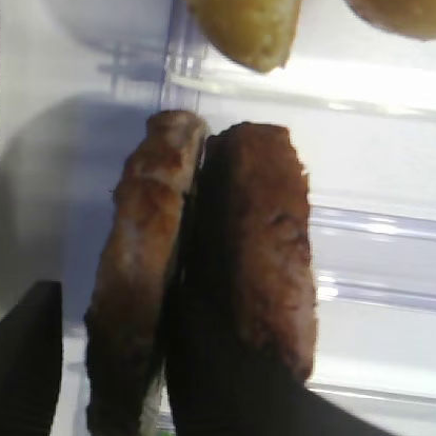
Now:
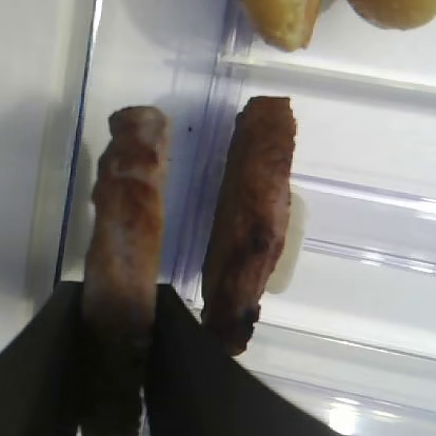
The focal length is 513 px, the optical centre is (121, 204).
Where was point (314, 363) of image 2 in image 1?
hidden
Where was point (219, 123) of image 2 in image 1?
hidden
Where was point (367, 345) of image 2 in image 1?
[361, 391]
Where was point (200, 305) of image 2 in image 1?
hidden
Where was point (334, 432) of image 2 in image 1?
on the gripper
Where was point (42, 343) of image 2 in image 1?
on the gripper
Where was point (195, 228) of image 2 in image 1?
hidden
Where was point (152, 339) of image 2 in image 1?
on the gripper
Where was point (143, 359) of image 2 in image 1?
on the gripper
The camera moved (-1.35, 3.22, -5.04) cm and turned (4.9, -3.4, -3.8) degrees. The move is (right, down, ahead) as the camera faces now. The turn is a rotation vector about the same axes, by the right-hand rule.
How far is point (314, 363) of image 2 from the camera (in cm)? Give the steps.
Same point in image 1: hidden, so can't triangulate
Depth by eye ≈ 25.3 cm
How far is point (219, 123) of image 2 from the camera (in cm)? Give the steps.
Same point in image 1: hidden, so can't triangulate
Depth by eye ≈ 23.2 cm
